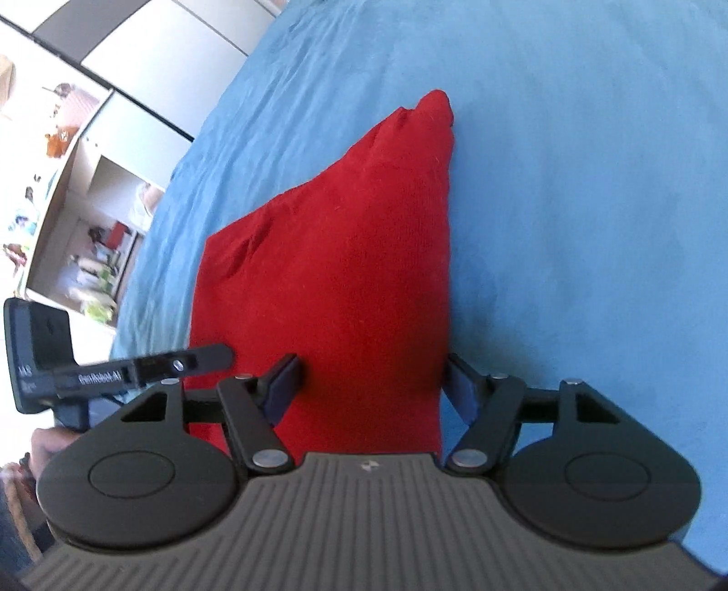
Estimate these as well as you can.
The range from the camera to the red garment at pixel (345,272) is 13.7 centimetres.
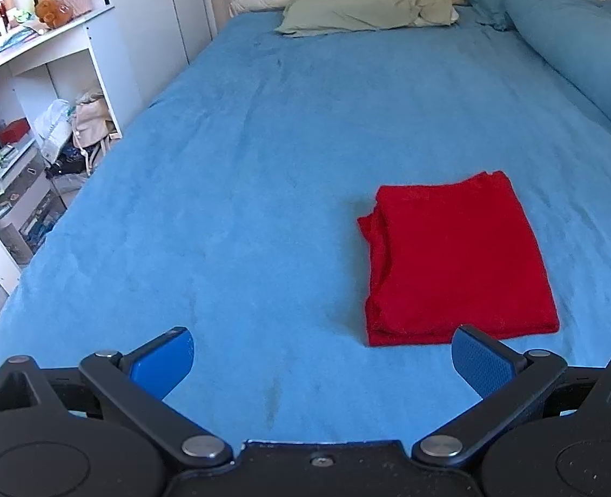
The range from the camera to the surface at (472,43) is 109.7 centimetres.
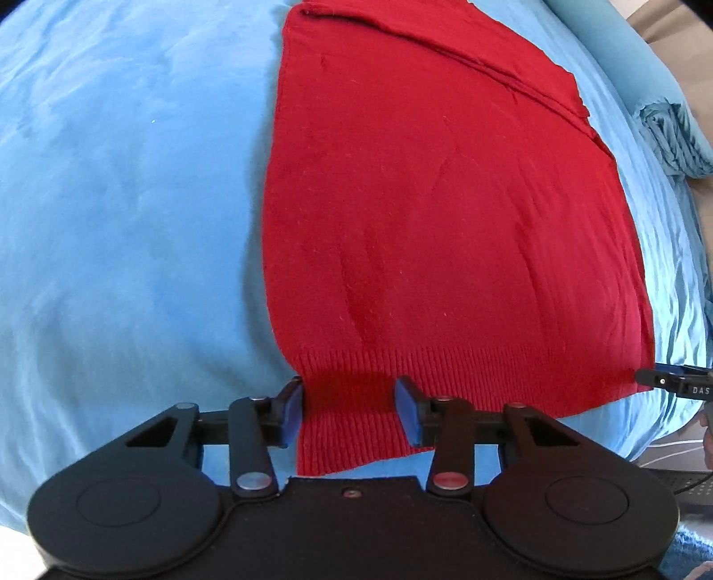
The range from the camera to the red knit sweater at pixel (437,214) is 20.0 centimetres.
